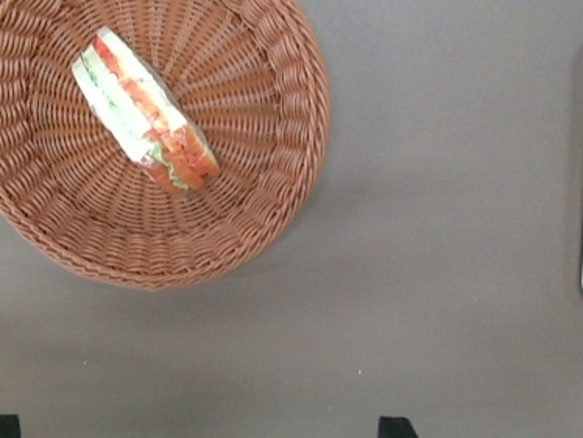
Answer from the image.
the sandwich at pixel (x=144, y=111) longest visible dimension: 0.14 m
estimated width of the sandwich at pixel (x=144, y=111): 0.05 m
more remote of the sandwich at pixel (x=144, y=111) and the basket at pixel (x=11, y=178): the basket
